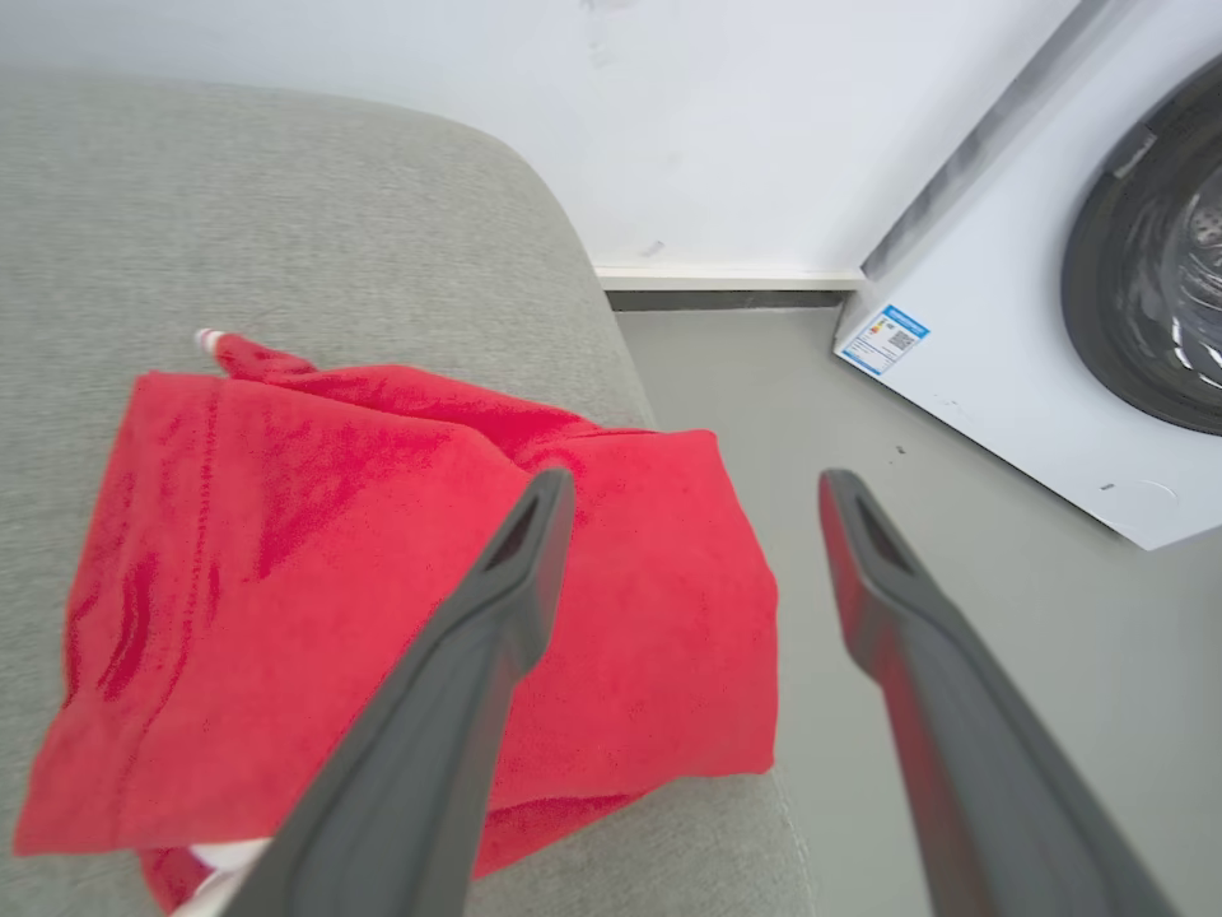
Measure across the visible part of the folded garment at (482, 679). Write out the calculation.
Actual span: about 21.2 cm
Edge pixels: (70, 592), (774, 742)
Span in pixels = sqrt((774 - 70)^2 + (742 - 592)^2) = 720 px
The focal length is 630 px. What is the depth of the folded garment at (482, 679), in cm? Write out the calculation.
Distance = focal length * actual span / span in pixels = 630 * 21.2 / 720 = 18.6 cm
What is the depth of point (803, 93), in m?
0.638
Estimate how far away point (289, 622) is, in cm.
16.6
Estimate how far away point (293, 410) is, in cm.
18.5
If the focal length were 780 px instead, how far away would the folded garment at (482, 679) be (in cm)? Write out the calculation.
Distance = focal length * actual span / span in pixels = 780 * 21.2 / 720 = 23.0 cm
